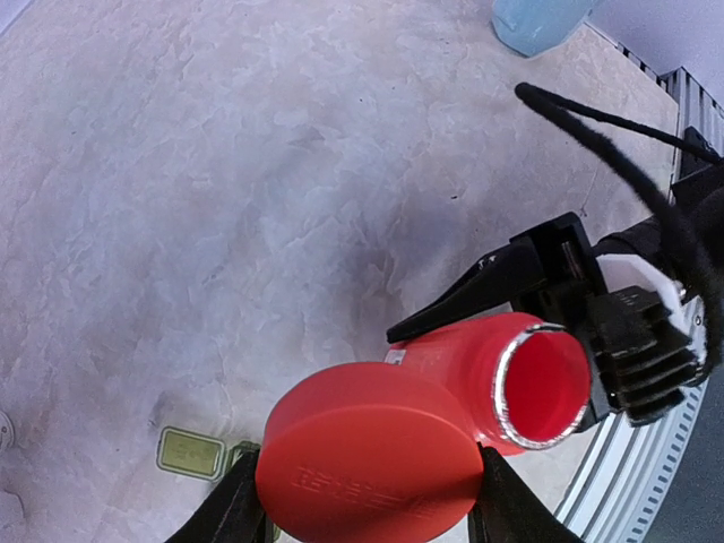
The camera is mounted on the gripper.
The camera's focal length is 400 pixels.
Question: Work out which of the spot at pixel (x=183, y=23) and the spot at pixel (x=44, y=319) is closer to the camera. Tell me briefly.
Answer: I'd say the spot at pixel (x=44, y=319).

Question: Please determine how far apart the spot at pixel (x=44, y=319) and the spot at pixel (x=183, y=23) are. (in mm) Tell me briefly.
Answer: About 270 millimetres, straight-line.

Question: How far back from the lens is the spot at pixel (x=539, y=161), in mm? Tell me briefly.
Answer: Maybe 301 millimetres.

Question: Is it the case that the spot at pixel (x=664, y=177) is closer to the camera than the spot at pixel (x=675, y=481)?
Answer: Nope.

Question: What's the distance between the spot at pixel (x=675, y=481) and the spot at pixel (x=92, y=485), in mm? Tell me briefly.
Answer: Roughly 508 millimetres in a straight line.

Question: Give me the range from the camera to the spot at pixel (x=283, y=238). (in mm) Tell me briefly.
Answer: Depth: 262 millimetres.

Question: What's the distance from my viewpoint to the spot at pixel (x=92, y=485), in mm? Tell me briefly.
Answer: Somewhere near 212 millimetres.

